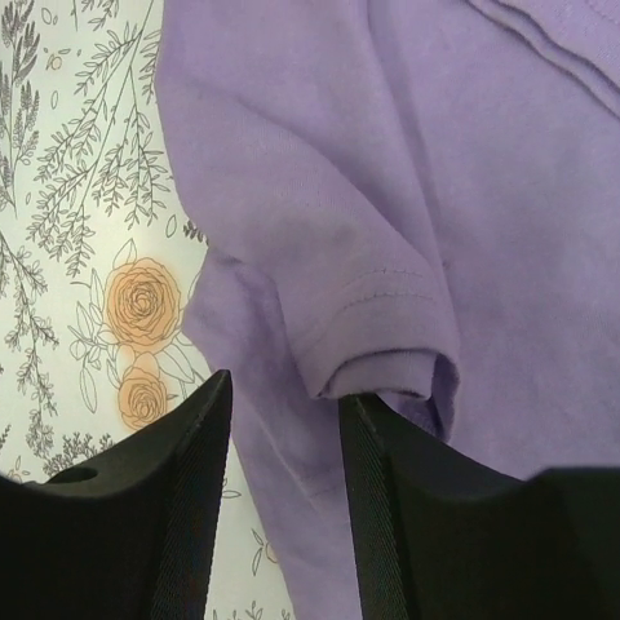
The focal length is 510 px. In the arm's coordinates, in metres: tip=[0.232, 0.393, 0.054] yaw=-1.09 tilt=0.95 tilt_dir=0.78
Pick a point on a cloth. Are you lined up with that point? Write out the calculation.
Cloth: pixel (441, 194)
Spot straight below the gripper: (298, 377)
Error right in the picture: about 0.041 m
Error up in the picture: about 0.060 m
Picture right, in the arm's axes = (cos(yaw), sin(yaw)) = (cos(-1.09), sin(-1.09)) = (0.462, -0.887)
Picture up, in the arm's axes = (-sin(yaw), cos(yaw)) = (0.887, 0.462)
Move = error right * picture right + error up * picture up = 0.041 * (0.462, -0.887) + 0.060 * (0.887, 0.462) = (0.072, -0.009) m
New position = tip + move = (0.232, 0.393) + (0.072, -0.009) = (0.304, 0.384) m
Length of the move = sqrt(0.072^2 + (-0.009)^2) = 0.073 m
Lined up (within 0.02 m)? 0.073 >= 0.02, so no
